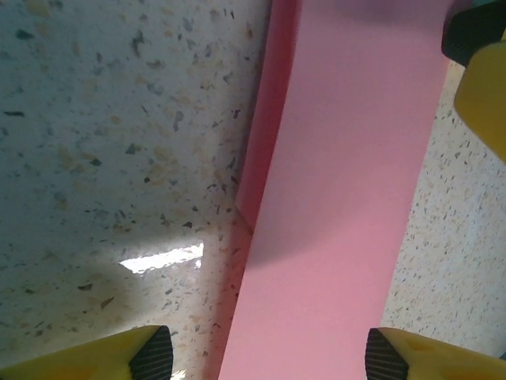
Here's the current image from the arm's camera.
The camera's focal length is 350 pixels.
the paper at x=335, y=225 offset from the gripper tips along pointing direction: 5 cm.
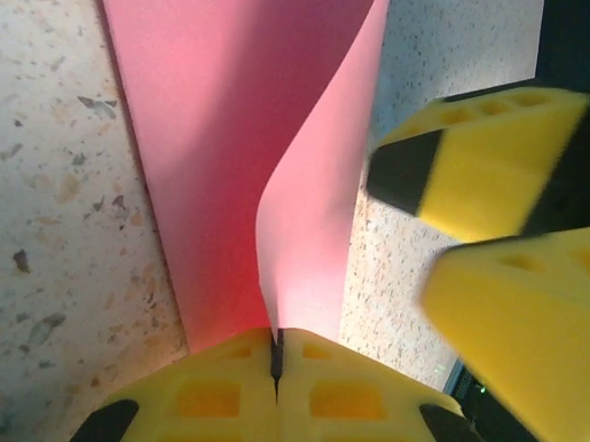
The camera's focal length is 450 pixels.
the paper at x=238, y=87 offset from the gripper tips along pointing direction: 2 cm.
